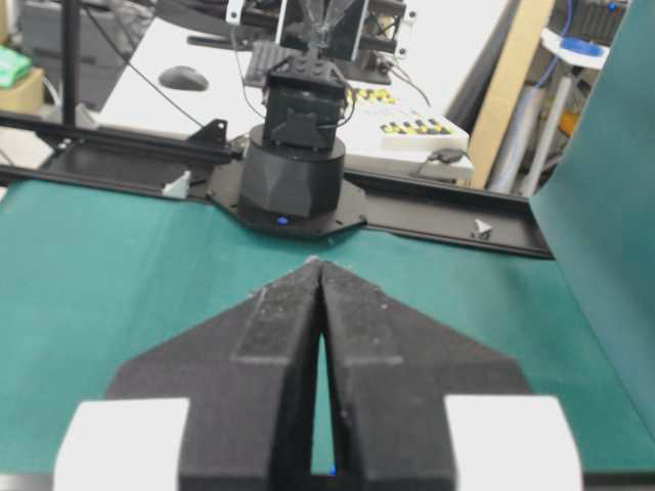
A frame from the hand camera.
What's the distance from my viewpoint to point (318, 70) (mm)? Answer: Roughly 698mm.
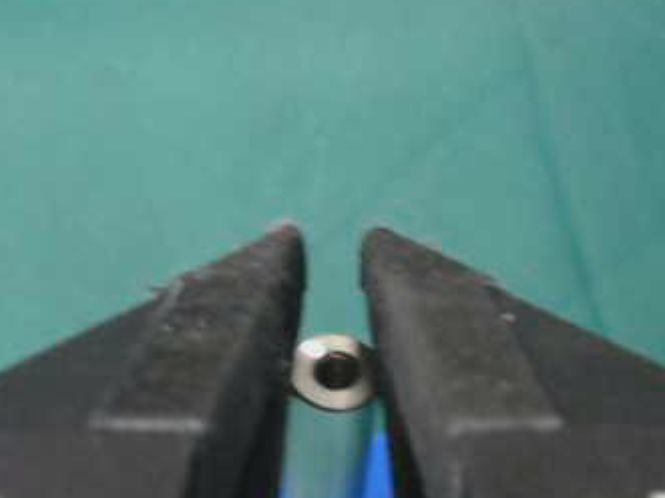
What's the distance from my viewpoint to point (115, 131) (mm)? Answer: Roughly 297mm.
